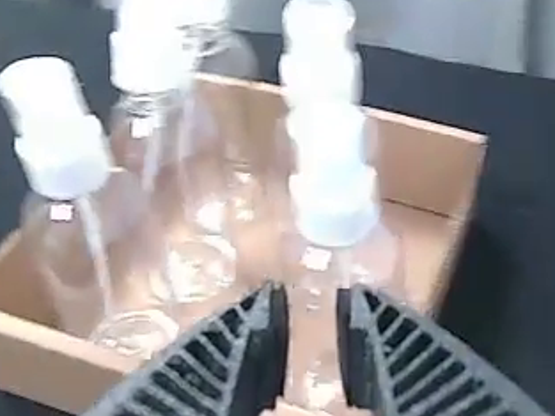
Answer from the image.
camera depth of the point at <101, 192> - 0.271 meters
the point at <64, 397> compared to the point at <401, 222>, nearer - the point at <64, 397>
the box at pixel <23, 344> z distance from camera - 0.285 meters
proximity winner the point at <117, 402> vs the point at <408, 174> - the point at <117, 402>
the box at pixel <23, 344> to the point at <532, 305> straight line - 0.189 meters
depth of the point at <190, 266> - 0.348 meters
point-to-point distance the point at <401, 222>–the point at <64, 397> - 0.152 meters
